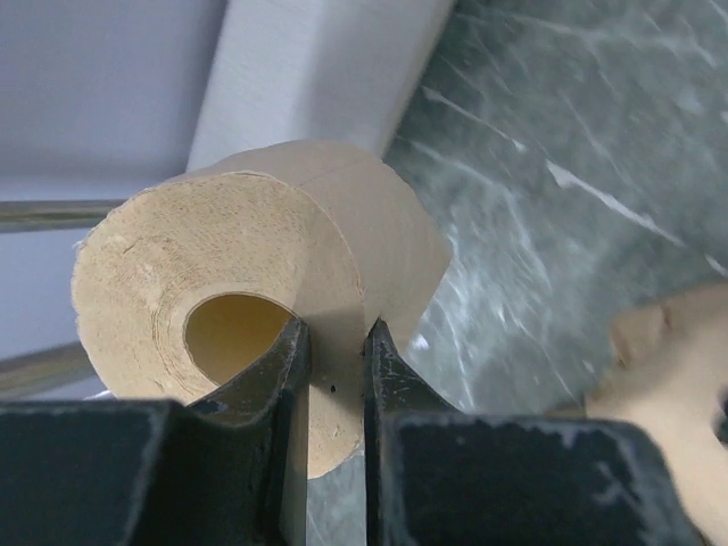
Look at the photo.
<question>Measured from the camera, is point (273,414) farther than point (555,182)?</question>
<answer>no</answer>
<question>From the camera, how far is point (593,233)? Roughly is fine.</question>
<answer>about 300 mm</answer>
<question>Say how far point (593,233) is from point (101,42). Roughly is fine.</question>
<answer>about 399 mm</answer>
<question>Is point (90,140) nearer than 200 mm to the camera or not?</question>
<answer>no</answer>
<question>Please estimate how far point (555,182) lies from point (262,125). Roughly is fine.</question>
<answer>about 240 mm</answer>
